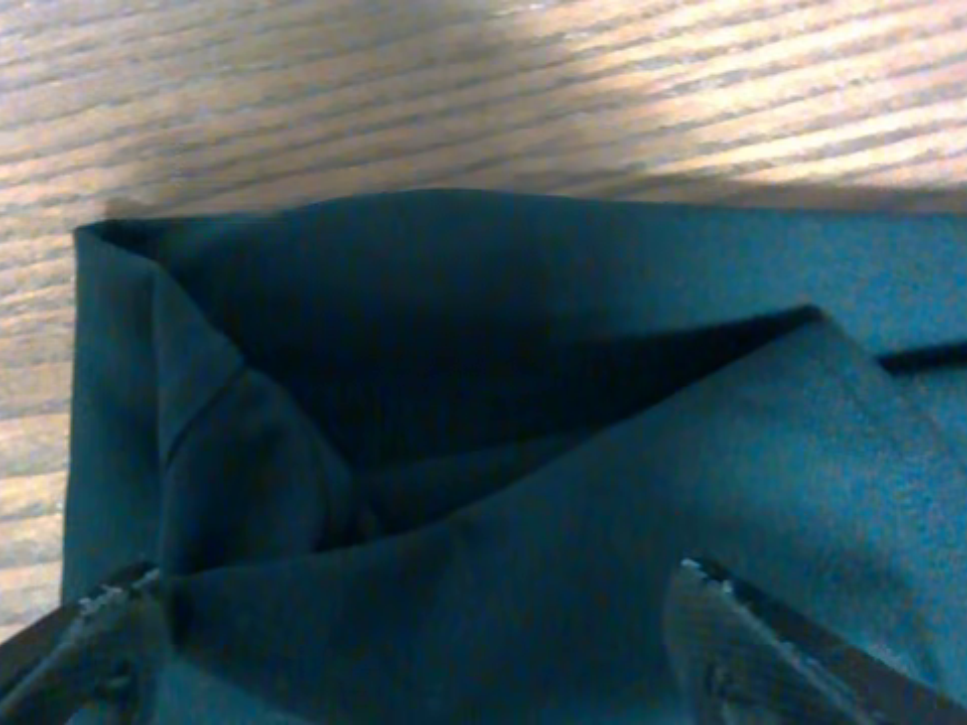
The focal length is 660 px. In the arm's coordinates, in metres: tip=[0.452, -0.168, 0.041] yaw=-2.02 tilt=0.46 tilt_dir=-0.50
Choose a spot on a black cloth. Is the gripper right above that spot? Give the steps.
Black cloth: at (450, 401)
Where the gripper would land: (414, 569)
Error right in the image ≈ 0.008 m
Error up in the image ≈ 0.026 m
Image right, in the arm's axes = (cos(yaw), sin(yaw)) = (cos(-2.02), sin(-2.02)) = (-0.434, -0.901)
Image up, in the arm's axes = (-sin(yaw), cos(yaw)) = (0.901, -0.434)
Move = error right × image right + error up × image up = 0.008 × (-0.434, -0.901) + 0.026 × (0.901, -0.434) = (0.020, -0.018) m
New position = tip + move = (0.452, -0.168) + (0.020, -0.018) = (0.472, -0.186) m
Distance to move = √(0.020² + (-0.018)²) = 0.027 m
Lined up (within 0.02 m)? 0.027 ≥ 0.02, so no
